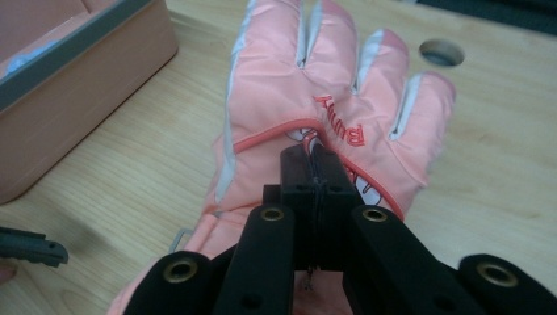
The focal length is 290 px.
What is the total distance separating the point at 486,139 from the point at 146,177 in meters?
0.315

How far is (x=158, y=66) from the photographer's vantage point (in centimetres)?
31.8

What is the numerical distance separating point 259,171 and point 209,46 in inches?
11.11

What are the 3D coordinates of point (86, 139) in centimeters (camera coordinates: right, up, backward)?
(-18.7, 1.7, -27.7)

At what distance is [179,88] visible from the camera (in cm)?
31.0

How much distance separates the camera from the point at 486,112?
11.15 inches

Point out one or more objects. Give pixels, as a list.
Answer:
- glove (329, 112)

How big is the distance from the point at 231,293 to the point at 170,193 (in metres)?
0.214

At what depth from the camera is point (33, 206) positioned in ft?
0.791

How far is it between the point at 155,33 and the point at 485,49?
37.2 centimetres

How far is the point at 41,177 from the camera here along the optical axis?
25.6cm

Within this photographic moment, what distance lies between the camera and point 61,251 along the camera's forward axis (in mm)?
180

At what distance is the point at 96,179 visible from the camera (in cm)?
25.4

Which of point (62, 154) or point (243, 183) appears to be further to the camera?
point (62, 154)

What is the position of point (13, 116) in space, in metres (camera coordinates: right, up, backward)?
(-0.196, 0.030, -0.210)

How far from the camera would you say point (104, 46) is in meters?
0.249

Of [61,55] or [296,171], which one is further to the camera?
[61,55]

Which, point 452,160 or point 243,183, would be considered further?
point 452,160
